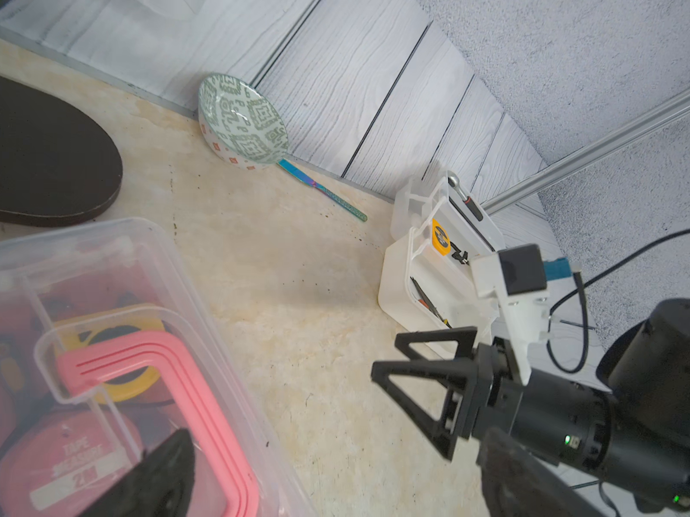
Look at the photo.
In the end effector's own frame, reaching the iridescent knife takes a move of six centimetres left, two centimetres up and forty-two centimetres forward.
